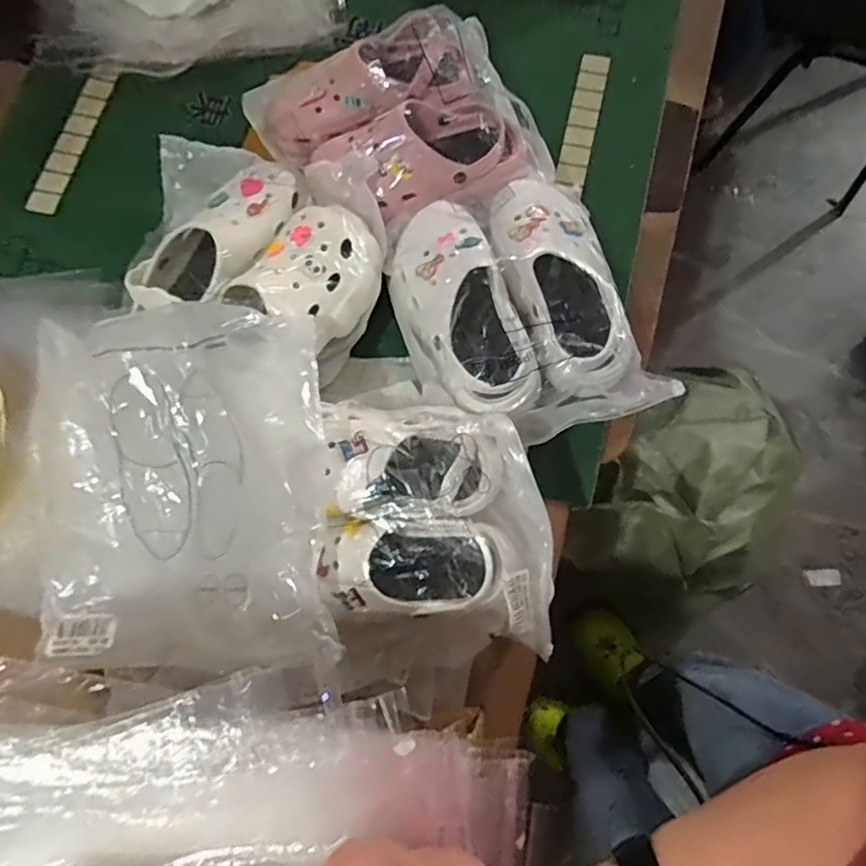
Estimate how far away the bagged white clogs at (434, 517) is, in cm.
59.8
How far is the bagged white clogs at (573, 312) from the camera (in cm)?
64.9
